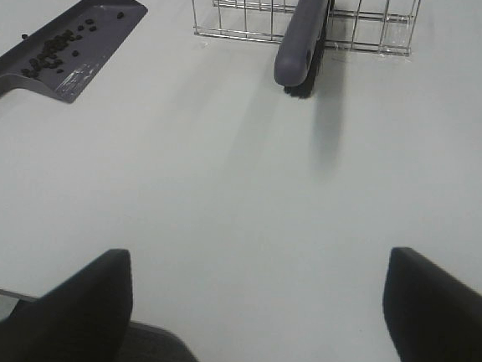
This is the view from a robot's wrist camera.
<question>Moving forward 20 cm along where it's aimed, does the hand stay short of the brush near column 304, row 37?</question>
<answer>yes</answer>
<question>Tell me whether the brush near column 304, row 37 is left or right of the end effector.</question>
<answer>right</answer>
